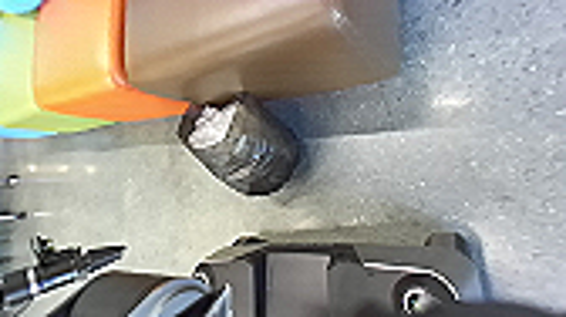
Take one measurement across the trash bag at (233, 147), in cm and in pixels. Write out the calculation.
Physical size ≈ 21.0 cm
Edges: (211, 171), (268, 113)
Size in the image = √((268 − 211)² + (171 − 113)²) = 81 px
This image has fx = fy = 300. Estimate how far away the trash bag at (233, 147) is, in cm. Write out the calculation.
Depth = focal length × physical size / size in the image = 300 × 21.0 / 81 = 77.8 cm
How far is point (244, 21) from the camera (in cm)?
52.9
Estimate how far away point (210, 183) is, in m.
1.198
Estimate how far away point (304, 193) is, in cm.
94.4
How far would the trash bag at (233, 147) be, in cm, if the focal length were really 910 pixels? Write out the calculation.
Depth = focal length × physical size / size in the image = 910 × 21.0 / 81 = 235.9 cm
